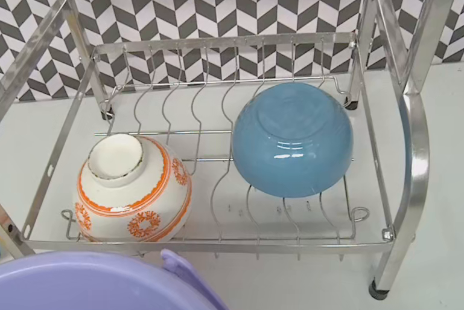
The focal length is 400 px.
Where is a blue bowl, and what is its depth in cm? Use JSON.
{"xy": [292, 129], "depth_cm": 34.6}
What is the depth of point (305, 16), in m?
0.497
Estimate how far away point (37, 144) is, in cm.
52.1
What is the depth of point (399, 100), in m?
0.282
